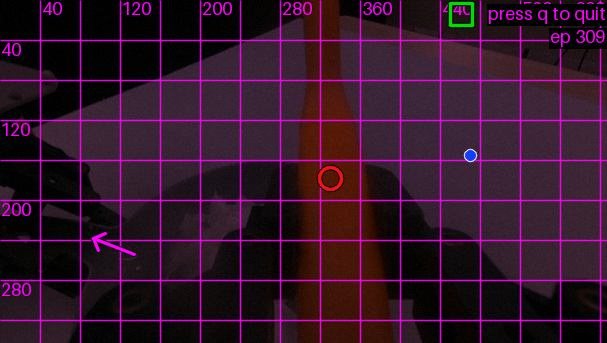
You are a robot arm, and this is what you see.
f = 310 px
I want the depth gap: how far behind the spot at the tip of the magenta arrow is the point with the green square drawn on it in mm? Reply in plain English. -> The point with the green square drawn on it is 1109 mm farther back.
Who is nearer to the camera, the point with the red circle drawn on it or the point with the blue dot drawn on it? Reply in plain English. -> Looks like the point with the red circle drawn on it.
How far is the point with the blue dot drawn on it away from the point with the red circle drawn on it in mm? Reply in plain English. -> Best guess: 205 mm.
